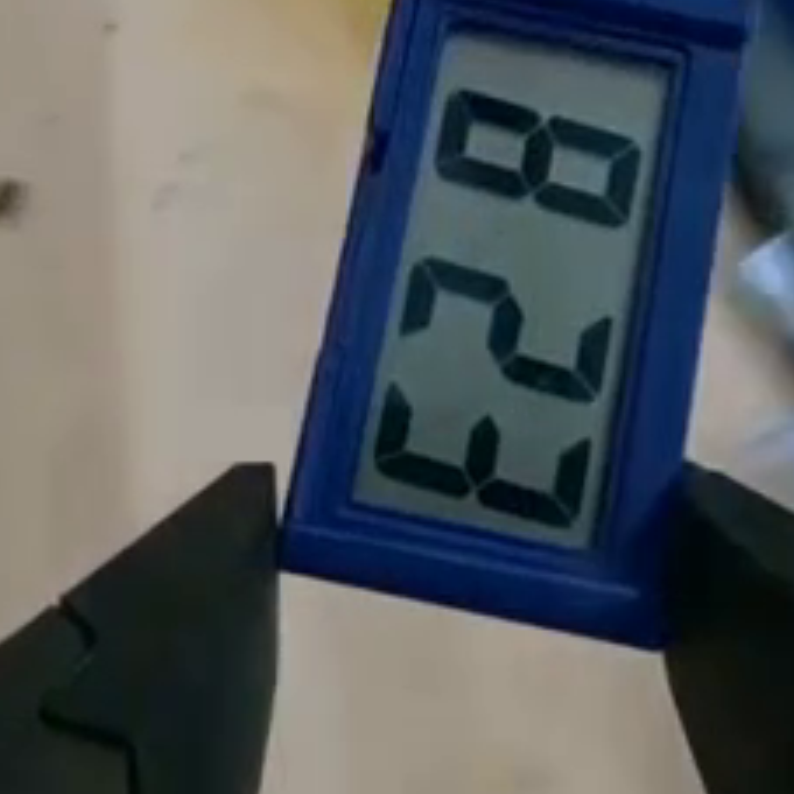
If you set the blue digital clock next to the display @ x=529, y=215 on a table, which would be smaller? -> display
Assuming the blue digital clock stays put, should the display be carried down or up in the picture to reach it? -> down
